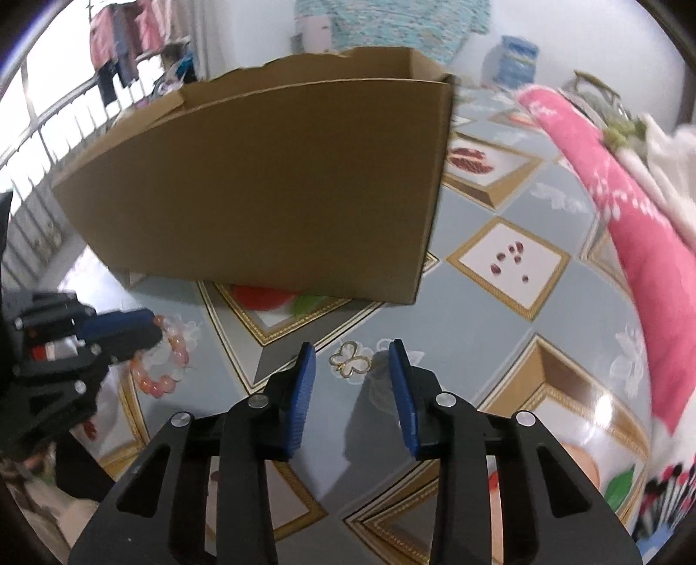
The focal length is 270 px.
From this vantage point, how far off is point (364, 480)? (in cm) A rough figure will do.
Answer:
It's roughly 8 centimeters from the lens.
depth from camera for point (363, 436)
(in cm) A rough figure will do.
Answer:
Point (363, 436) sits about 9 centimeters away.
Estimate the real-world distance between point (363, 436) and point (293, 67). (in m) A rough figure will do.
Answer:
Estimated: 0.27 meters.
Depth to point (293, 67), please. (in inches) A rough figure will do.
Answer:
Close to 7 inches.
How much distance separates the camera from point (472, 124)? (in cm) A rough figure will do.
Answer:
Close to 25 centimeters.
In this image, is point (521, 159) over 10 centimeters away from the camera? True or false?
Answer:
True
